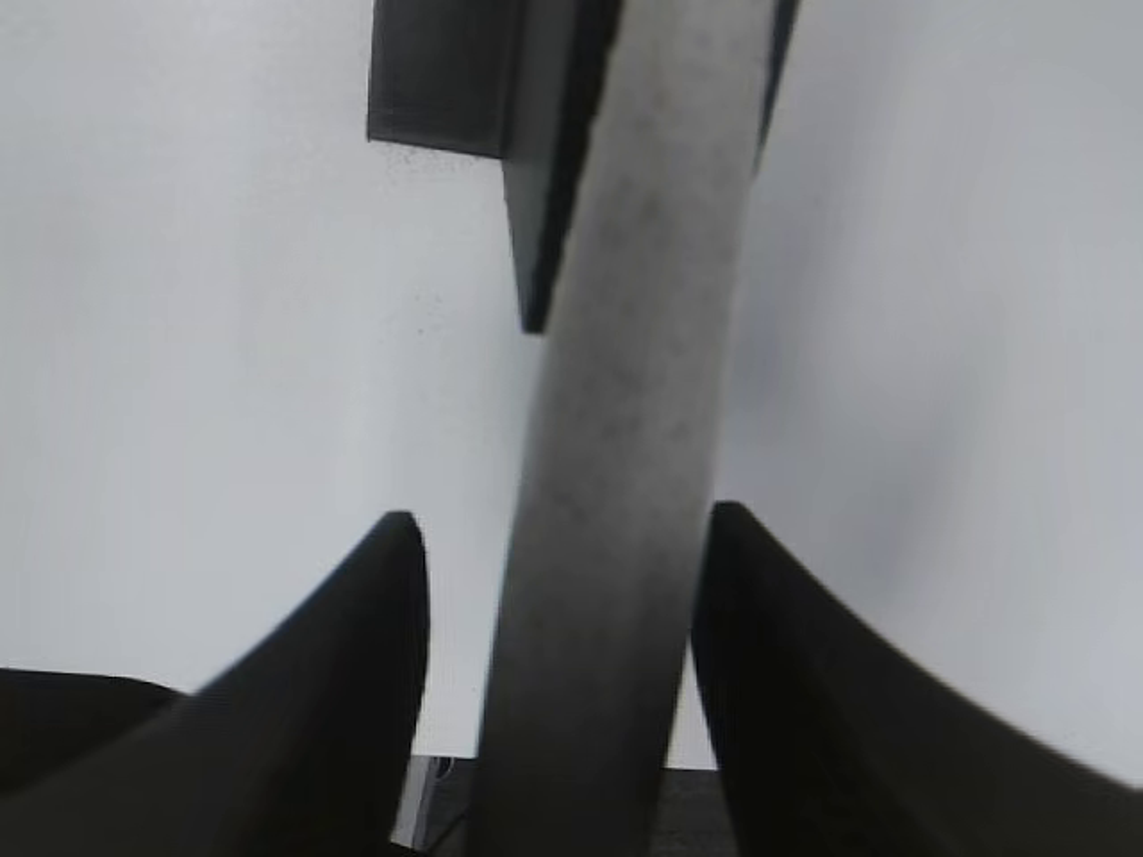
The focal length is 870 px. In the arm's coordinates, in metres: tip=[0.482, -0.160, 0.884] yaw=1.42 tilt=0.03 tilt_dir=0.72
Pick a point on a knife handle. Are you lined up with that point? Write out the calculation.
Knife handle: pixel (624, 411)
Where the gripper would land: (566, 579)
Offset right in the image ≈ 0.004 m
Offset up in the image ≈ 0.039 m
Image right, in the arm's axes = (cos(yaw), sin(yaw)) = (cos(1.42), sin(1.42)) = (0.150, 0.989)
Image up, in the arm's axes = (-sin(yaw), cos(yaw)) = (-0.989, 0.150)
Move = offset right * image right + offset up * image up = 0.004 * (0.150, 0.989) + 0.039 * (-0.989, 0.150) = (-0.038, 0.010) m
New position = tip + move = (0.482, -0.160) + (-0.038, 0.010) = (0.444, -0.150) m
Length of the move = sqrt((-0.038)^2 + 0.010^2) = 0.039 m
Lined up (within 0.02 m)? 0.039 >= 0.02, so no
